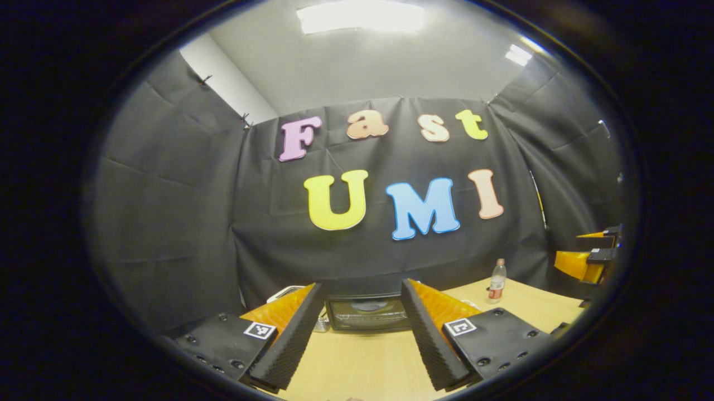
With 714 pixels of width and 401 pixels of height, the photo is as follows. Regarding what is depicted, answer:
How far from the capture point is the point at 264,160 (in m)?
1.041

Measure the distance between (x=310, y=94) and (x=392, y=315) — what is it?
2.872 meters

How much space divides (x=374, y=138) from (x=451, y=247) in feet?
2.733

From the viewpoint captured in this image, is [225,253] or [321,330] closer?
[321,330]

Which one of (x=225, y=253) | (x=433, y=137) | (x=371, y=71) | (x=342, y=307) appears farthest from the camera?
(x=371, y=71)

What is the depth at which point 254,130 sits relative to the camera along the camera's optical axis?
3.744 ft

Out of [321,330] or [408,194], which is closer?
[321,330]

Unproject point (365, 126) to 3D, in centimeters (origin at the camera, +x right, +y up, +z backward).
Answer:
(5.0, 56.2, -105.0)

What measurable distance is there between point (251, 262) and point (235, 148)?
35.06 inches

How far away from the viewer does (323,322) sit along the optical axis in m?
0.541

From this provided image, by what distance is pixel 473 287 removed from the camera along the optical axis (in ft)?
2.148

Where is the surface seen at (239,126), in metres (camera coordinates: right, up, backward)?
(-0.933, 0.690, -1.054)

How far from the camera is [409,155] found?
98.5 cm

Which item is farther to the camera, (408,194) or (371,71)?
(371,71)

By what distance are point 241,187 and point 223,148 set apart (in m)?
0.342

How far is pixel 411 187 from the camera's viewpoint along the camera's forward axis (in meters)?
0.930

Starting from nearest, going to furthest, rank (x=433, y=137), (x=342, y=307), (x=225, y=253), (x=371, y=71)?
1. (x=342, y=307)
2. (x=225, y=253)
3. (x=433, y=137)
4. (x=371, y=71)

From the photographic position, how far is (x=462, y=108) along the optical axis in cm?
106.9

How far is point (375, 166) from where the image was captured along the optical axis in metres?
0.985

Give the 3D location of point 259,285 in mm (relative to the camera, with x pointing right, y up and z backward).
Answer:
(-603, -568, -860)

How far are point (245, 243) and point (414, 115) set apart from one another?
1459 millimetres

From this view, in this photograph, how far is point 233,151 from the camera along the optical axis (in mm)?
984

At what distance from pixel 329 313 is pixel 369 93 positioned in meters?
2.805
